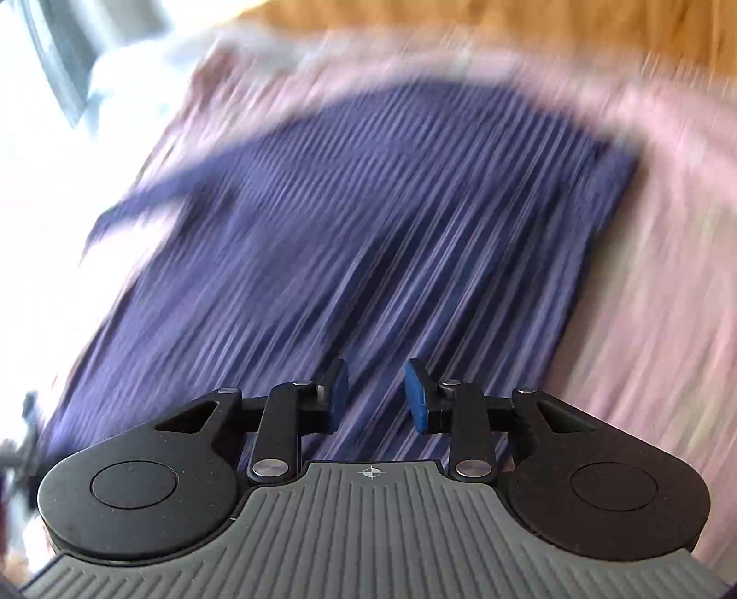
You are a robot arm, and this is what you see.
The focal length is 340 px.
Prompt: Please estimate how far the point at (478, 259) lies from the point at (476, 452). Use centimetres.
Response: approx. 14.2 cm

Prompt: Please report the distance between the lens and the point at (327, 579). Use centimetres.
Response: approx. 3.5 cm

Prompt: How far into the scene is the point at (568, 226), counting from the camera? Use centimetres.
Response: approx. 18.7 cm

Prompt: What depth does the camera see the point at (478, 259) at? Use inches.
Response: approx. 7.4 in

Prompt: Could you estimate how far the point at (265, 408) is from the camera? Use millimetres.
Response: approx. 83 mm

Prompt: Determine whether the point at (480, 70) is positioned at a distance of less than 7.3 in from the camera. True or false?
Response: false

